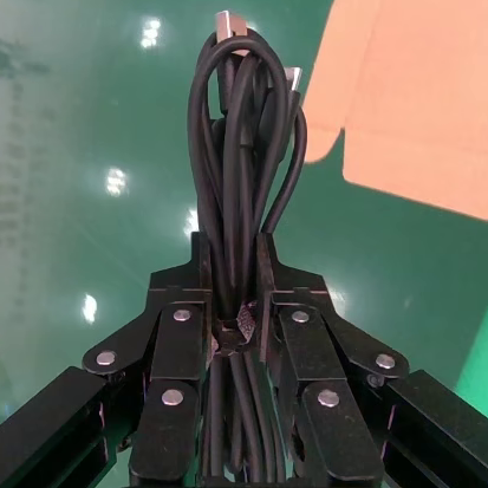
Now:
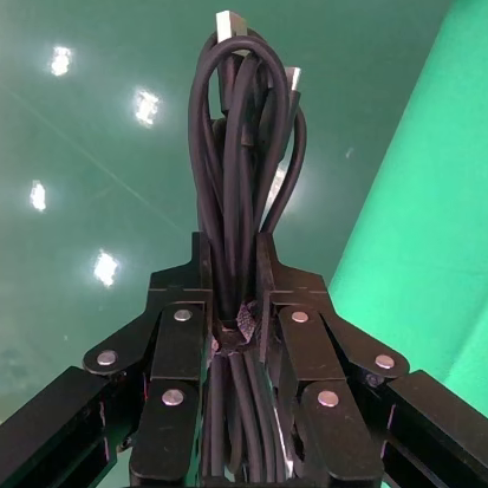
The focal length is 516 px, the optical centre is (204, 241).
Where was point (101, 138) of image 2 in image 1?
hidden
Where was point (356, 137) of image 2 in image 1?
[428, 353]
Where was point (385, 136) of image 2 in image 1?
[458, 356]
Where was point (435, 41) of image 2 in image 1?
out of view
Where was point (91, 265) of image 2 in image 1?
hidden
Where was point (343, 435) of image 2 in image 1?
on the gripper
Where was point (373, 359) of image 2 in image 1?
on the gripper
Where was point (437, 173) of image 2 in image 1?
out of view
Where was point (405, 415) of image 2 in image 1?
on the gripper
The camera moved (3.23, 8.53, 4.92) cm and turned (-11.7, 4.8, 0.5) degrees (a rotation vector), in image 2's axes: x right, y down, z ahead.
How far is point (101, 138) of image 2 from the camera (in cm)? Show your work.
Match in image 1: hidden, so can't triangulate
Depth by eye: about 68.6 cm
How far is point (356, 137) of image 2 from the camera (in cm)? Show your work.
Match in image 1: (428, 353)
Lens distortion: small
Corrected for the turn = (428, 353) rotated by (11.7, -4.8, -0.5) degrees = (374, 242)
Shift in y = 242 - 137 = 105 px
Pixels from centre = 242 - 241 = 1 px
Depth = (focal length * move down - pixels from centre * move ahead) / shift = (516 * 8.53 - 1 * 4.92) / 105 = (4401.48 - 4.92) / 105 = 4396.56 / 105 = 41.9 cm
